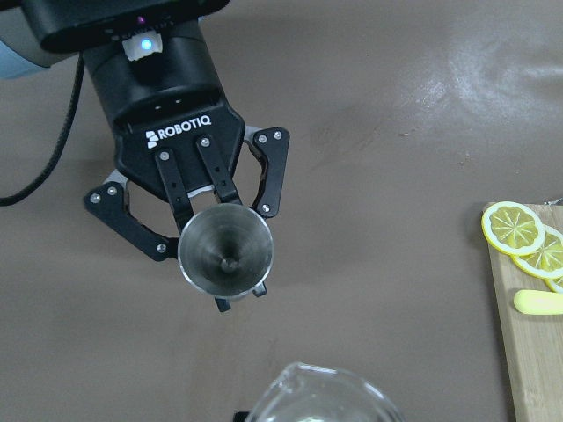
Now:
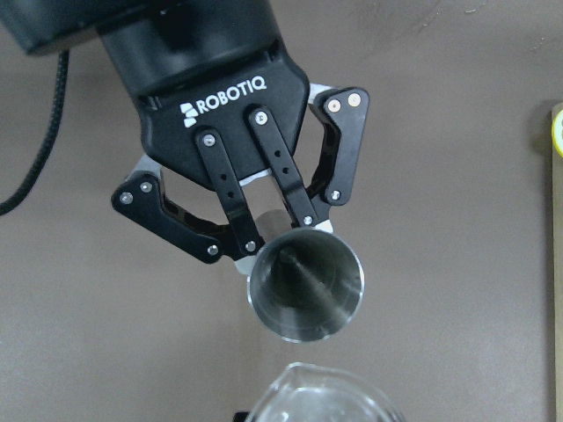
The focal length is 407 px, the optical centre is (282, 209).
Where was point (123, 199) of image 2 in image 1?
moved
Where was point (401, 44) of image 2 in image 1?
[347, 157]
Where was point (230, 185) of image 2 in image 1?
moved
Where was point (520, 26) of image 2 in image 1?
[447, 145]
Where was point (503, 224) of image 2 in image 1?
[450, 312]
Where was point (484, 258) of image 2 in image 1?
[434, 346]
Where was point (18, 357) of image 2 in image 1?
out of view
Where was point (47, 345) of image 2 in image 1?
out of view
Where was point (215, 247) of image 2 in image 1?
moved
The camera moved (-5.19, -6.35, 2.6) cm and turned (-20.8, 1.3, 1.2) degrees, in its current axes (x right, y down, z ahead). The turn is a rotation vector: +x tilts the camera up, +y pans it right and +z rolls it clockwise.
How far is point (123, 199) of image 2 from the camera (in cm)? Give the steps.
Match in image 1: it moved, so can't triangulate
Depth ≈ 17.8 cm
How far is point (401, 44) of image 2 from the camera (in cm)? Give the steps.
Match in image 1: (347, 157)
Lens distortion: small
Without the rotation = (347, 157) rotated by (20.8, -1.3, -1.2) degrees = (342, -9)
Shift in x = 342 - 401 = -59 px
Pixels from centre = 342 - 282 = 60 px
Depth = (focal length * move right - pixels from centre * move ahead) / shift = (407 * (-5.19) - 60 * 2.6) / (-59) = (-2112.33 - 156) / (-59) = -2268.33 / (-59) = 38.4 cm
